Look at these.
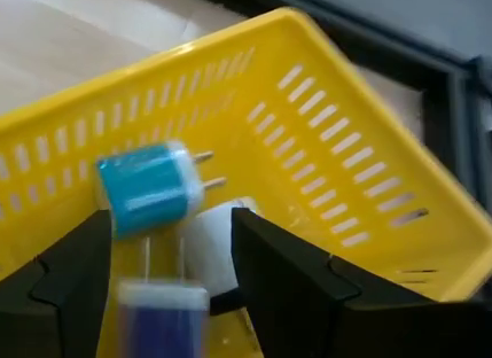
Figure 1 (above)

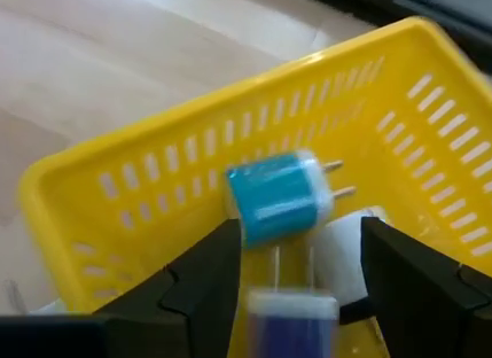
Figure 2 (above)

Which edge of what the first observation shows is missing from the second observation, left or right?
right
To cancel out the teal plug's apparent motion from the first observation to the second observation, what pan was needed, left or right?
right
